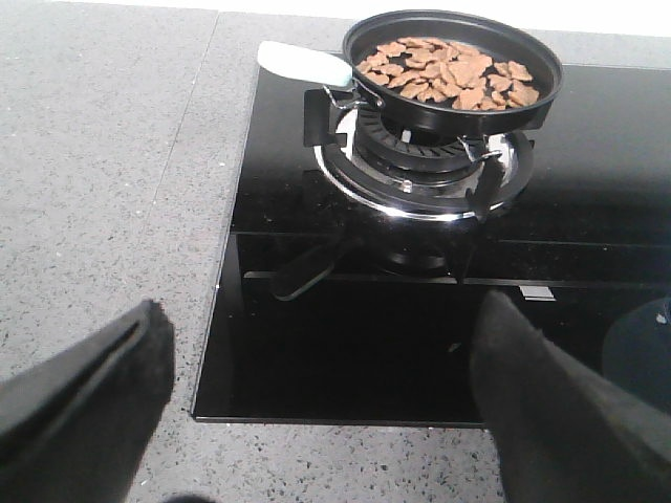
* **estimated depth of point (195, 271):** 13.5 inches
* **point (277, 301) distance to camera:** 12.8 inches
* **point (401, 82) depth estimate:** 15.4 inches
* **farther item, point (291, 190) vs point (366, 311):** point (291, 190)
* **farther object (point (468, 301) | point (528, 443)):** point (468, 301)
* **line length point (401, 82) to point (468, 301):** 6.8 inches
